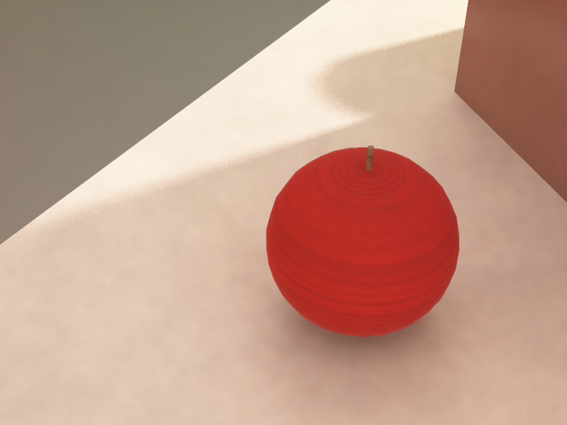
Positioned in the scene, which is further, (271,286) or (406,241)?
(271,286)

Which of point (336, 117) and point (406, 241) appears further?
point (336, 117)

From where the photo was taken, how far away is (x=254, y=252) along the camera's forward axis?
43.0cm

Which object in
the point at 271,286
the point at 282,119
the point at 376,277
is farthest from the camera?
the point at 282,119

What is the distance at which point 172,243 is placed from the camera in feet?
1.424

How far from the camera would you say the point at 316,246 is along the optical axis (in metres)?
0.348

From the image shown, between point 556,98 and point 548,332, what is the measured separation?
126 millimetres

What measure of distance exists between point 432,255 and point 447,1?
13.48 inches

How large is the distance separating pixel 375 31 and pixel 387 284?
11.82 inches

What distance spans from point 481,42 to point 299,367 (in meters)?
0.230

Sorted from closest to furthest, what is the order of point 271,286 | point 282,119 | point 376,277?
point 376,277
point 271,286
point 282,119

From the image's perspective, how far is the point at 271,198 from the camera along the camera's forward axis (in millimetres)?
463

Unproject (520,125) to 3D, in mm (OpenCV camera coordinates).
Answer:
(125, -46, 490)

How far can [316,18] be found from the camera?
2.038 ft

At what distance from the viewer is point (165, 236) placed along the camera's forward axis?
43.8cm

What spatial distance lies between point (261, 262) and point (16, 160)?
5.583 feet

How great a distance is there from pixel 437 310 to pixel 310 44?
0.246 meters

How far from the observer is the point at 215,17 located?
258.4 cm

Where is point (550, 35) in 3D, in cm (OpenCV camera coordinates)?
(12.9, -8.6, 44.9)

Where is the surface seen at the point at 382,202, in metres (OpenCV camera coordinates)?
(0.037, -0.004, 0.347)

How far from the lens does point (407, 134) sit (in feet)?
1.676

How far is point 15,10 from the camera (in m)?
2.594
